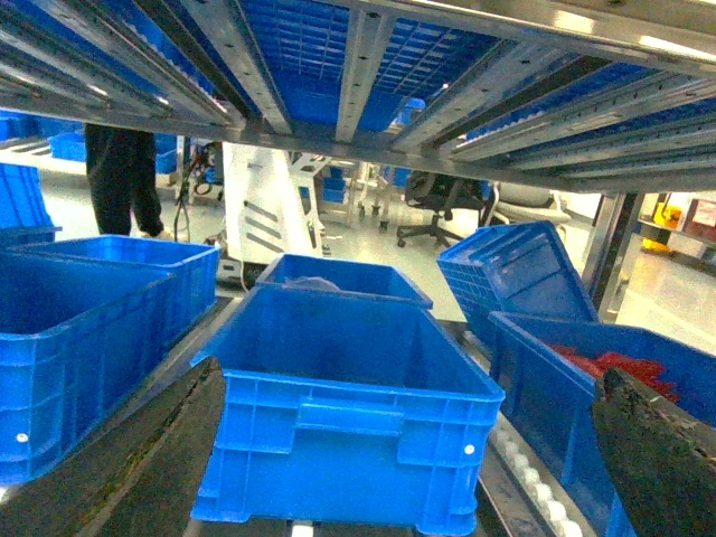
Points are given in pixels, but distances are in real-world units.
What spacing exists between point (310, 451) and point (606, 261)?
3.391 ft

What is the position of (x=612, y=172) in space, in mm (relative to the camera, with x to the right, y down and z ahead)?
(552, -235, 1003)

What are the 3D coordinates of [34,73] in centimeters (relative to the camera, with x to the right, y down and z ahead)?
(-61.1, -37.5, 81.6)

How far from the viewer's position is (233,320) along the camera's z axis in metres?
0.594

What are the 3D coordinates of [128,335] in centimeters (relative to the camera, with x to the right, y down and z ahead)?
(-35.4, 8.6, 65.9)

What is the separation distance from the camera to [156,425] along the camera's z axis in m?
0.075

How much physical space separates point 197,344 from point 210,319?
0.201 metres

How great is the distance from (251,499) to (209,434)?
416 mm

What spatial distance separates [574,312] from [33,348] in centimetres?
93.4

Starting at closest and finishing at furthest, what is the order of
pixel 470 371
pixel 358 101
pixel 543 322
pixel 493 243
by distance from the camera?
pixel 470 371, pixel 358 101, pixel 543 322, pixel 493 243

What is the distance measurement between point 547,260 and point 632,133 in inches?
13.55

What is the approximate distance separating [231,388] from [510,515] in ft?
1.129

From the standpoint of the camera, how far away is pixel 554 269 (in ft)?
3.172

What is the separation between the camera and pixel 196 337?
950 mm

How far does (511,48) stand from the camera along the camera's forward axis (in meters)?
0.396

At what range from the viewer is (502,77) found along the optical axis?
48.0 cm

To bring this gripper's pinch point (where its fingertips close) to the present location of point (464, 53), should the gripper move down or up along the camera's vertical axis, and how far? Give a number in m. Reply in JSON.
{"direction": "up", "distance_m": 0.291}

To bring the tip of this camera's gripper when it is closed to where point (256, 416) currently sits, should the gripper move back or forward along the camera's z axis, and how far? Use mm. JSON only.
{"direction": "forward", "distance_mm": 330}

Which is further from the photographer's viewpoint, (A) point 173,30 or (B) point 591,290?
(B) point 591,290

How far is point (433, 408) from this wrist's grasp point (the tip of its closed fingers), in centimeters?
36.9

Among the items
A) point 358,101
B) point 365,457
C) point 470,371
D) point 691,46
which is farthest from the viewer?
point 358,101

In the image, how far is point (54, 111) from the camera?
108.9 centimetres

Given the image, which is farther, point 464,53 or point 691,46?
point 464,53

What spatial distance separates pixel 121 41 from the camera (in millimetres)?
535

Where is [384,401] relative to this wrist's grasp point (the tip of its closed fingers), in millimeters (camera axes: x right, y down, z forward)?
(8, 100, 341)

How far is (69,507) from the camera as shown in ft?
0.195

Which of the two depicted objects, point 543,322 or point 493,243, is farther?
point 493,243
